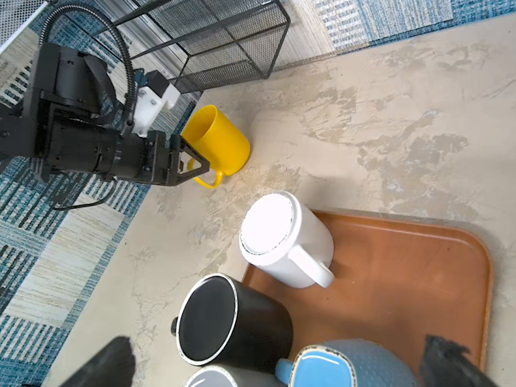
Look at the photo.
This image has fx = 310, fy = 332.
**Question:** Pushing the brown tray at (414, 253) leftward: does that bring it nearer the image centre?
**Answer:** yes

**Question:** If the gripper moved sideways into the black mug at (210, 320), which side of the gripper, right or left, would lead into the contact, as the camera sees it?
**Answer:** left

